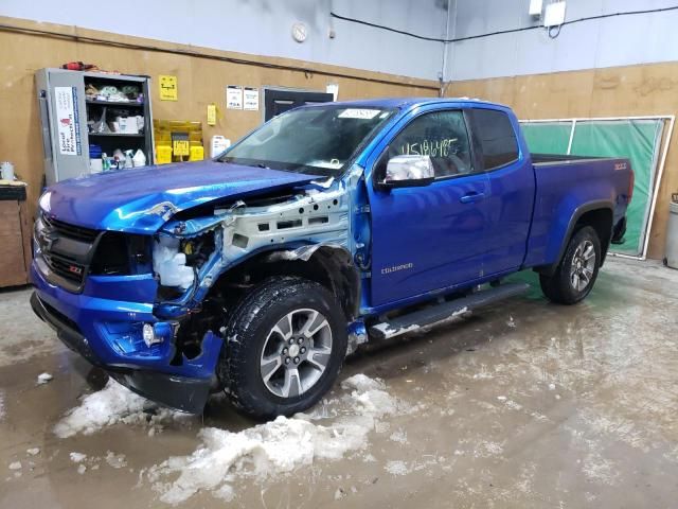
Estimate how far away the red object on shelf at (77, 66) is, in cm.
538.7
